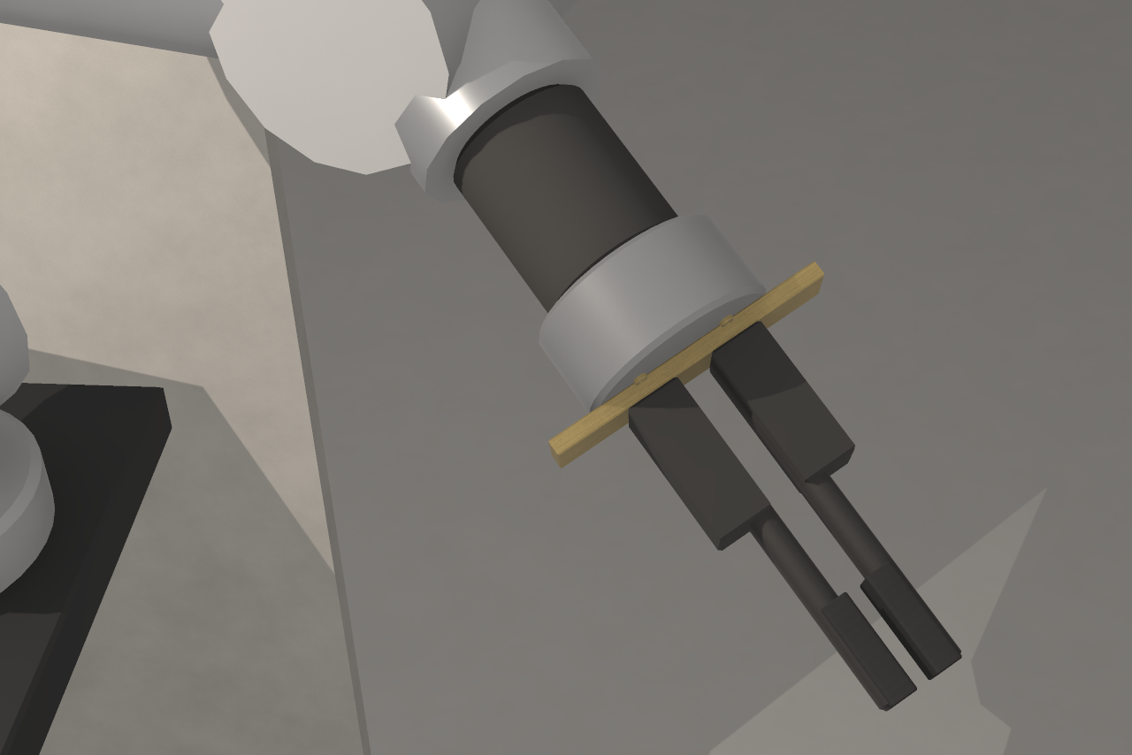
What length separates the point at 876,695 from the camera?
1.794 ft

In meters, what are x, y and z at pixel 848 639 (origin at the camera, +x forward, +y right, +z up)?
(0.548, 0.087, -0.081)

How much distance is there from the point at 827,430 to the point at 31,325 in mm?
706

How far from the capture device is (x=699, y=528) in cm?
201.7

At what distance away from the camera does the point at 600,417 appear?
0.570m

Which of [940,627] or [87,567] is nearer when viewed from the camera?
[940,627]

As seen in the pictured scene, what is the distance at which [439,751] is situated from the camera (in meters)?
1.775

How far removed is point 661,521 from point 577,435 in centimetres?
147.0

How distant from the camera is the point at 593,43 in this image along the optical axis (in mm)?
2934

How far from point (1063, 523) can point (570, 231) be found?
5.092 ft

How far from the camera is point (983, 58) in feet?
9.353

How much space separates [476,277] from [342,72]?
5.998 ft

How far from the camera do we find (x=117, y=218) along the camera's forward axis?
3.511ft

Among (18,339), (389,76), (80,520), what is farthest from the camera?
(80,520)

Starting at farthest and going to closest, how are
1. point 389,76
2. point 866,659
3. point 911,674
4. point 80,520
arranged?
point 911,674 → point 80,520 → point 389,76 → point 866,659

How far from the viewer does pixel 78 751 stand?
1393 millimetres

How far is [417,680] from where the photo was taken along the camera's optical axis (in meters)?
1.851

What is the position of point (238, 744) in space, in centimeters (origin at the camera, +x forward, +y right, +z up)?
(137.0, -25.3, -28.3)

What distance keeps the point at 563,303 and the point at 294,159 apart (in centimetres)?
217.2

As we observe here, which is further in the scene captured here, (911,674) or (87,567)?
(911,674)

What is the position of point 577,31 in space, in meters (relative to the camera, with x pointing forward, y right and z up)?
(2.970, 0.020, 0.578)

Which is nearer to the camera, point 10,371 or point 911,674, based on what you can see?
point 10,371
